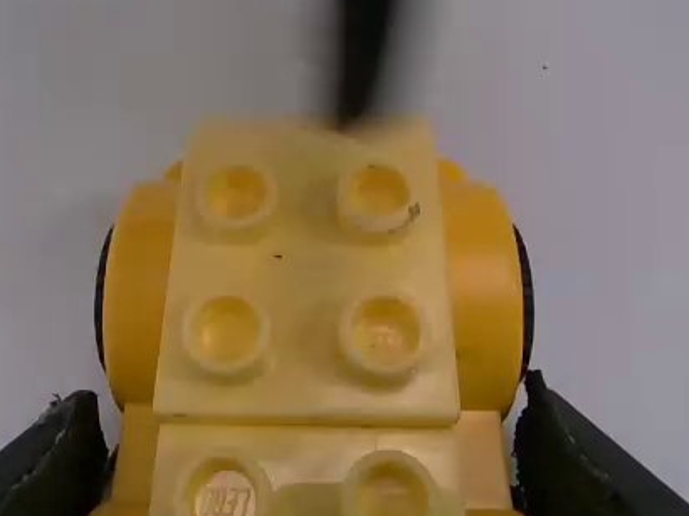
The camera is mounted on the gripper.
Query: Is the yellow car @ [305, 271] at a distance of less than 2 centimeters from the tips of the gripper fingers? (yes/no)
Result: no
